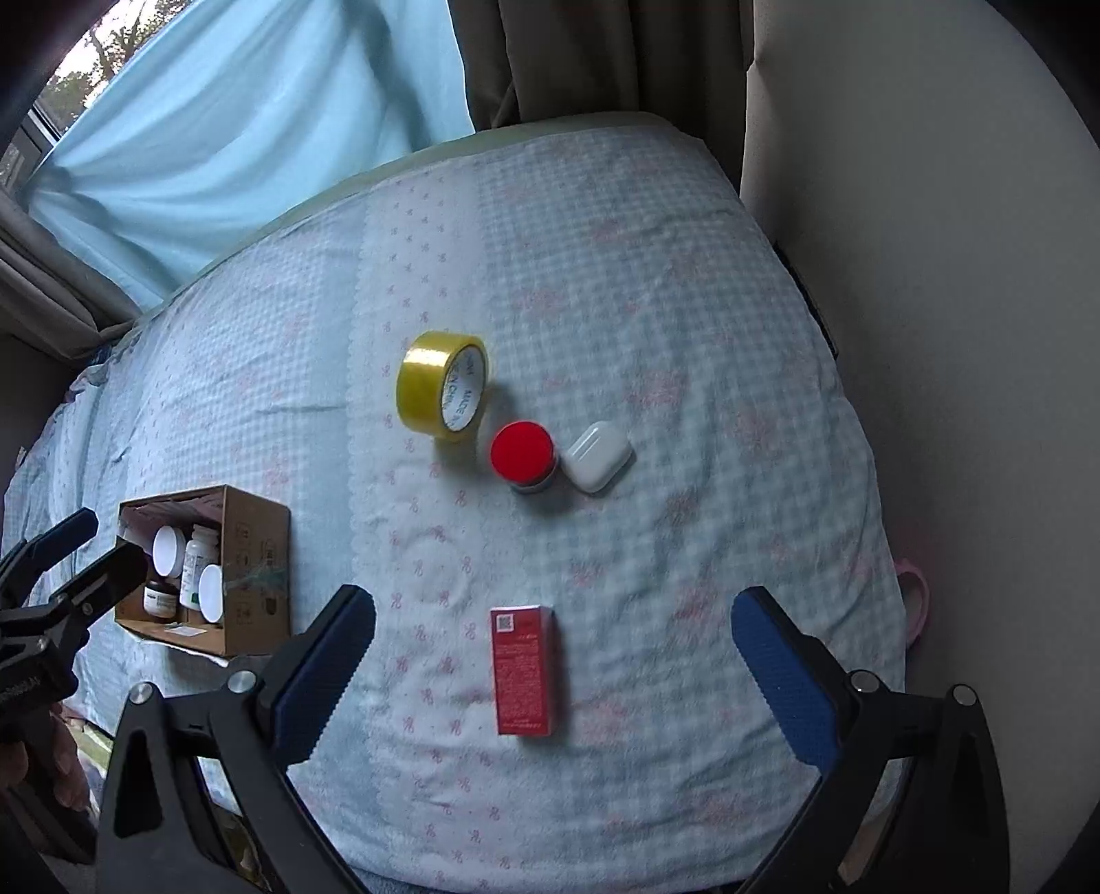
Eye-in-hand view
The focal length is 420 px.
- Suppose a toy car drives from the cardboard box located at column 258, row 551 straight to the photo's right side. Does it have to cross the middle of the photo?
Options: no | yes
- yes
- If this photo were flipped top-to-bottom, on which side would the cardboard box located at column 258, row 551 appear, left or right?
Options: right | left
- left
